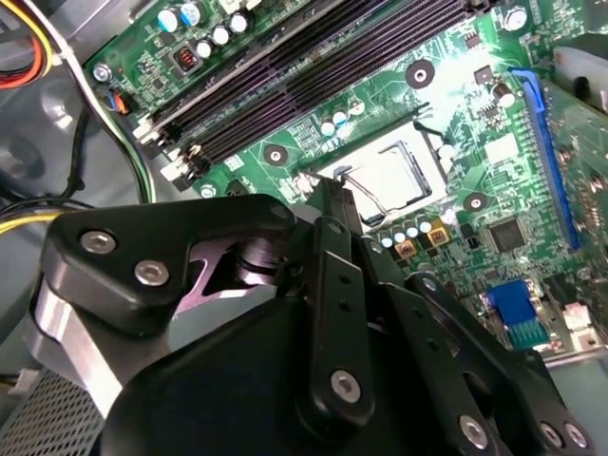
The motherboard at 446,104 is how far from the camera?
16.6 centimeters, roughly.
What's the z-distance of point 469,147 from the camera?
The depth is 17.8 centimeters.
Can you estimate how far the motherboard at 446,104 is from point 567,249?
Roughly 11.7 centimeters in a straight line.
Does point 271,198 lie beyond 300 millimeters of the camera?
nope
